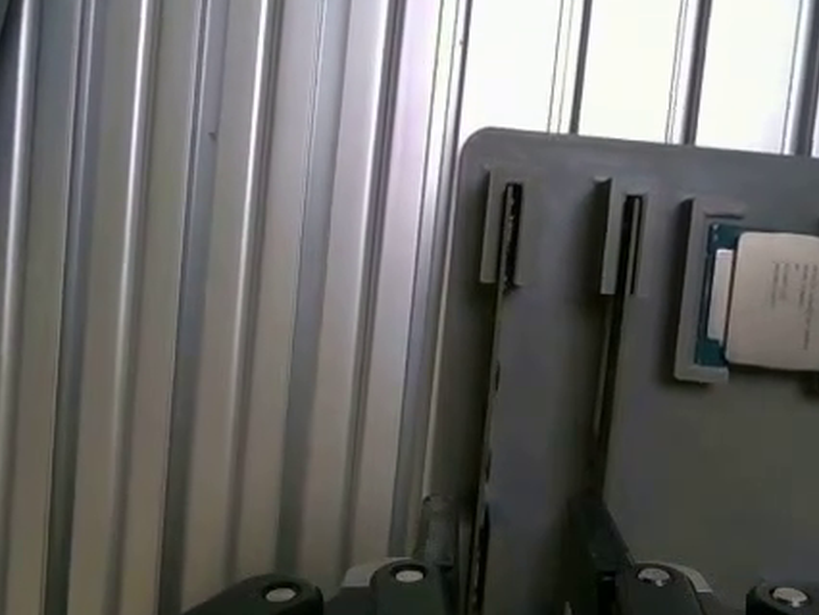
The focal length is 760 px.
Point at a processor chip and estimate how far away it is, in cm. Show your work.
Pixel: (793, 279)
Opposite edges: (785, 367), (798, 235)
Size in the image = √((798 − 785)² + (367 − 235)²) = 133 px
Real size ≈ 4.1 cm
Depth = focal length × real size ÷ size in the image = 760 × 4.1 ÷ 133 = 23.4 cm
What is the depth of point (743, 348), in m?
0.236
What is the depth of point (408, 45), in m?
0.252
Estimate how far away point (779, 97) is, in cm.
25.2
